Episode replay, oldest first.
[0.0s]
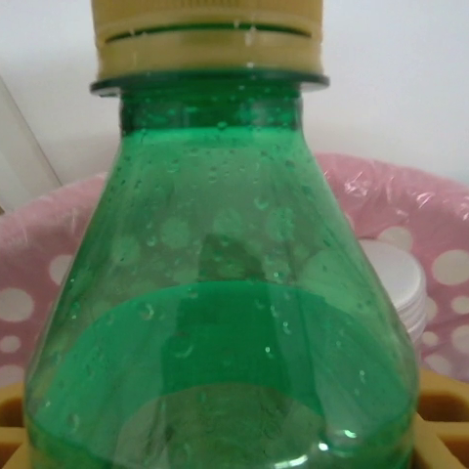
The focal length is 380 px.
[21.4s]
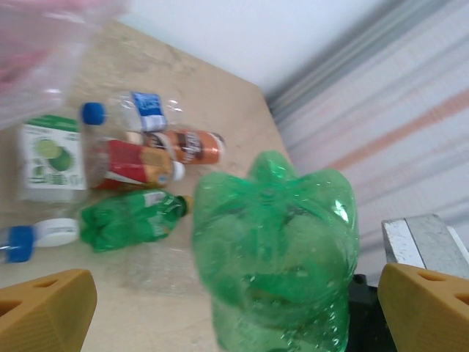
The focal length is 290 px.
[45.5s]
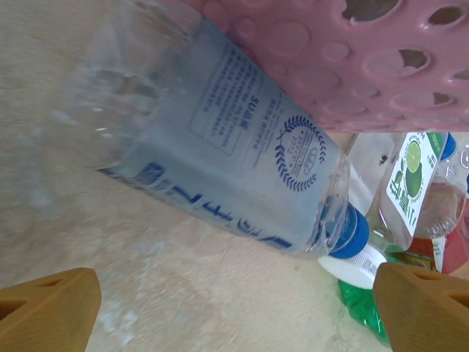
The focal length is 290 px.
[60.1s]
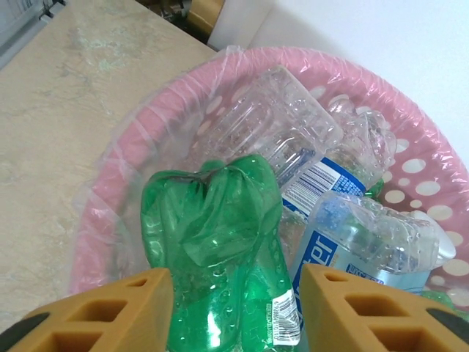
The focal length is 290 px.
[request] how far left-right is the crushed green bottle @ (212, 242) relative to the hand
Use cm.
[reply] Left 0.8 centimeters.
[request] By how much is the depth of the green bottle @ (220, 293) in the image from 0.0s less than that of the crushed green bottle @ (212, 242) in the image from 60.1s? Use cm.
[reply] 4.9 centimeters.
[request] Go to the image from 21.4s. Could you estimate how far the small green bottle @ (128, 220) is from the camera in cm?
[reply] 32.3 centimeters.
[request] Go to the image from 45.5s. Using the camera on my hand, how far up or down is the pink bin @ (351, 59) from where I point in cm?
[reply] Up 6.6 centimeters.
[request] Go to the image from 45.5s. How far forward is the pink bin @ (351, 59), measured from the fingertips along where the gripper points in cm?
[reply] 2.1 centimeters.
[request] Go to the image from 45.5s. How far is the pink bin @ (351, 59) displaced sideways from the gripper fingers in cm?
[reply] Right 3.4 centimeters.
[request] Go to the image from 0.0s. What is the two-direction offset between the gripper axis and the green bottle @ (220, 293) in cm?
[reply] Left 0.1 centimeters, then up 3.8 centimeters.
